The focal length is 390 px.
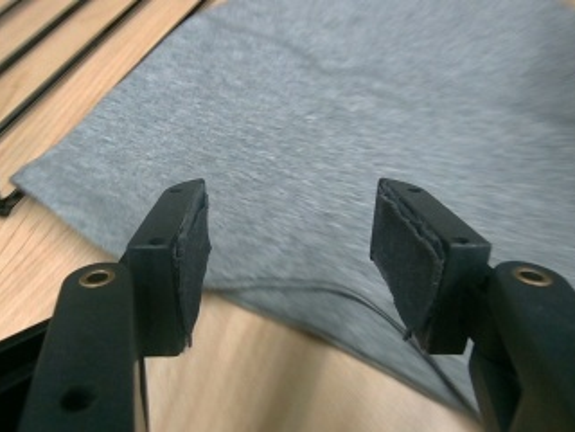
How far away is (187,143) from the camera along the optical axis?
0.168 metres

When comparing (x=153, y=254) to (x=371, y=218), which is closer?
(x=153, y=254)

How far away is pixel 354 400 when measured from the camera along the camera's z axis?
0.405 feet

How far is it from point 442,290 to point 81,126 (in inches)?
6.47

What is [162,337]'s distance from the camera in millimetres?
80

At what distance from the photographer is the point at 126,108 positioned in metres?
0.177

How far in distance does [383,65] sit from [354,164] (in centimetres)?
6.4

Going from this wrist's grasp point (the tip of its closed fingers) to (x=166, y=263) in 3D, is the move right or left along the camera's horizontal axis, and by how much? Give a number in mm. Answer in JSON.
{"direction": "left", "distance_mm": 27}

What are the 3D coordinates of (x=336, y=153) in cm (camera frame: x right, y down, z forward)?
(2.1, -2.7, 16.9)

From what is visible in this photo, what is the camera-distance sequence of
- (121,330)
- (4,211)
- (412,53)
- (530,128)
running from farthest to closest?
(412,53), (530,128), (4,211), (121,330)

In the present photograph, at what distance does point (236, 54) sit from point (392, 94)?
8.0cm

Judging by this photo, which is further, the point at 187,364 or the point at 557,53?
the point at 557,53

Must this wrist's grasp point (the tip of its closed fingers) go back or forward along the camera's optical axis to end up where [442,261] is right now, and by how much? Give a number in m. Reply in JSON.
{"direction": "back", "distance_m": 0.039}

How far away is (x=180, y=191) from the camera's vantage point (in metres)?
0.099

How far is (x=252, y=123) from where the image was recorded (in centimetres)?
17.4

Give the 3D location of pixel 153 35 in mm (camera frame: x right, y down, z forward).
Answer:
(-72, -97, 205)

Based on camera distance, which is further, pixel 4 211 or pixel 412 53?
pixel 412 53

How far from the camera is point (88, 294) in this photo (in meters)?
0.065

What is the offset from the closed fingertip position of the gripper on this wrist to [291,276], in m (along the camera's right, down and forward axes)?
(-0.002, 0.020, 0.028)

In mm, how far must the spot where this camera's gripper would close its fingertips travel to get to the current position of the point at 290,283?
35

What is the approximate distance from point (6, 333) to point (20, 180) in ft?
0.205

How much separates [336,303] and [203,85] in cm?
12.0

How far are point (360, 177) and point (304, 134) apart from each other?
3.2 cm

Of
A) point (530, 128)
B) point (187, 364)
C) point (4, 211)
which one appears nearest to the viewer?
point (187, 364)

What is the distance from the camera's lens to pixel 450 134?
175 millimetres

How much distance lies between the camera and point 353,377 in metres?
0.127

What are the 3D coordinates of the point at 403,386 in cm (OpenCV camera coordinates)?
(3.7, 5.4, 12.6)
